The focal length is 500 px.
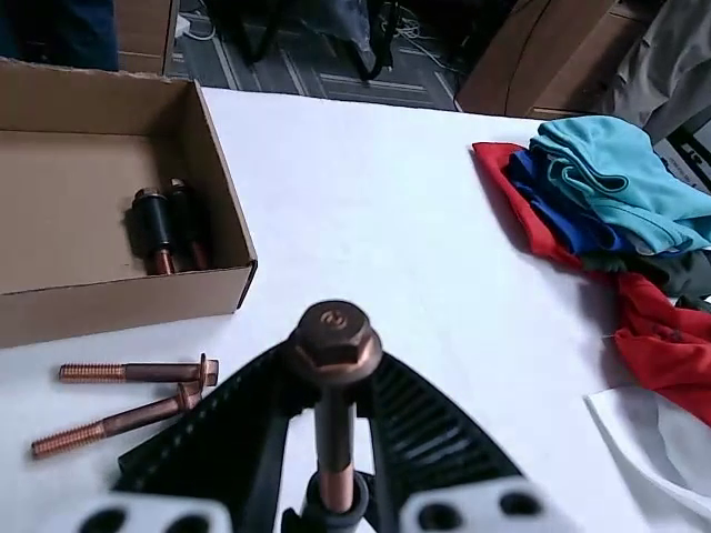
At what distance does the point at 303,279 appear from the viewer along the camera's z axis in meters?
0.342

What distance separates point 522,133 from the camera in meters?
0.569

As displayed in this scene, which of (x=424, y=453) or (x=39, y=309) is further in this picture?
(x=39, y=309)

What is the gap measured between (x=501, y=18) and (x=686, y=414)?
2061mm

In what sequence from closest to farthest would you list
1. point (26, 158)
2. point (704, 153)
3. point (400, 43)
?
point (26, 158) → point (400, 43) → point (704, 153)

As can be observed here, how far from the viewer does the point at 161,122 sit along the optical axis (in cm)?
35.2

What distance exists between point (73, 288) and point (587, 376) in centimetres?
35.4

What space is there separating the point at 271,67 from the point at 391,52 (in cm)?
60.8

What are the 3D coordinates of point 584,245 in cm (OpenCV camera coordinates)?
(19.6, -1.8, 42.9)

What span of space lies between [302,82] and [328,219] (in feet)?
4.778

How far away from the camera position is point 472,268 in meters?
0.412

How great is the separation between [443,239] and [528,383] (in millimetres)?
131

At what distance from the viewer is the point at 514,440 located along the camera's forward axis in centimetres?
33.1

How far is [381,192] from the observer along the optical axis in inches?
16.60

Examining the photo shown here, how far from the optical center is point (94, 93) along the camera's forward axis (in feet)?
1.041

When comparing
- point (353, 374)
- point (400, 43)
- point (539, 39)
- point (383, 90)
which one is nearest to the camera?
point (353, 374)

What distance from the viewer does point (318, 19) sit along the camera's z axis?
1898mm

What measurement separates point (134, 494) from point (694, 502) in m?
0.379

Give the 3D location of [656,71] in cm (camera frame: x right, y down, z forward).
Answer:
(94.9, -61.7, 158.6)

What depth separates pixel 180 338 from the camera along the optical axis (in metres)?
0.286

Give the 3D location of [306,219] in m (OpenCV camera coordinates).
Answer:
(-0.037, -0.036, 0.373)

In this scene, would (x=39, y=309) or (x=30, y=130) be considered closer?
(x=39, y=309)

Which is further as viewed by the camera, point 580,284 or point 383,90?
point 383,90
